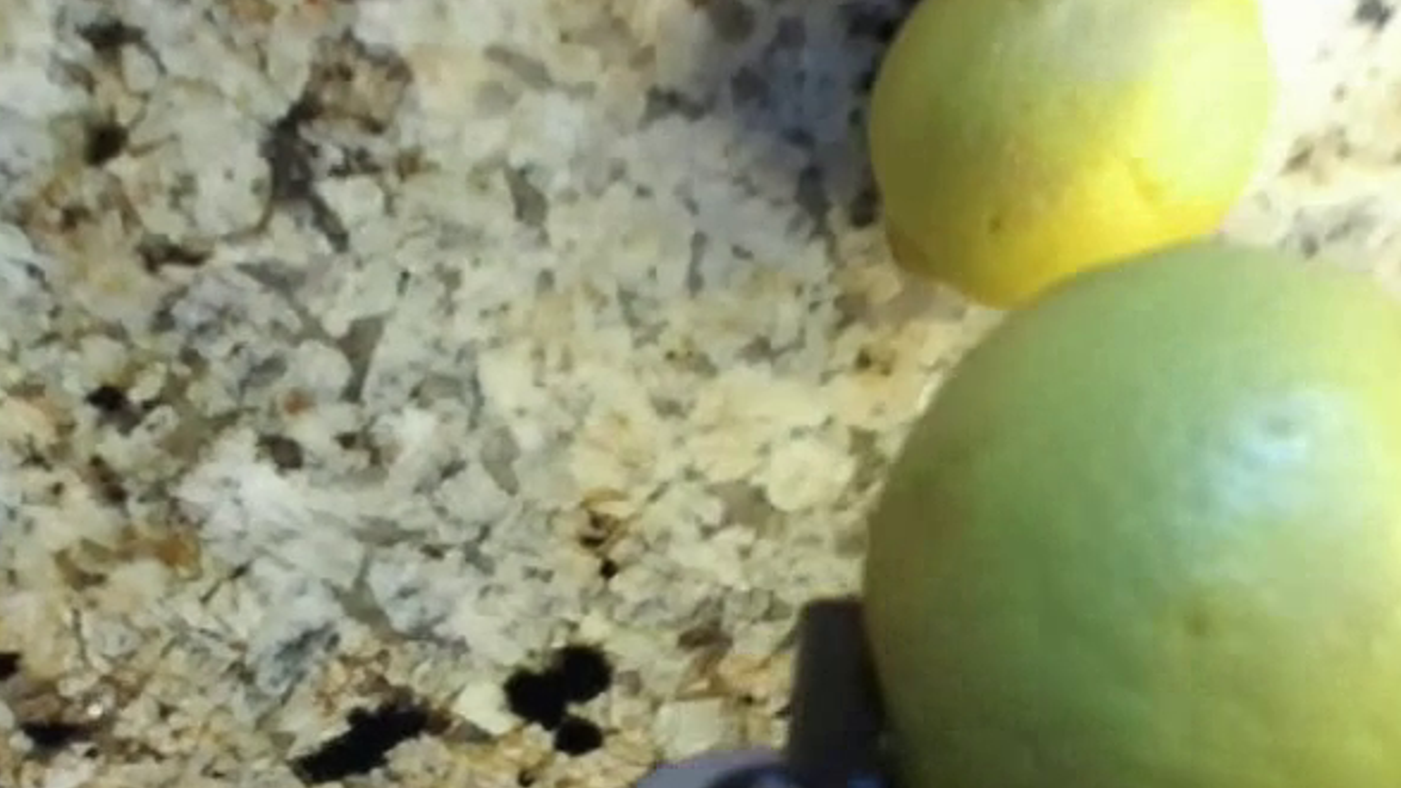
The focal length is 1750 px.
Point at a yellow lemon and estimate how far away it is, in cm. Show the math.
Location: (1075, 72)
Edge pixels: (873, 170), (1261, 27)
Apparent span = √((1261 − 873)² + (170 − 27)²) = 414 px
Real span ≈ 6.4 cm
Depth = focal length × real span / apparent span = 1750 × 6.4 / 414 = 27.1 cm
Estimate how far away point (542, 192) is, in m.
0.308
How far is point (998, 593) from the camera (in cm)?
12.7
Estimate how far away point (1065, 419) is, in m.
0.128
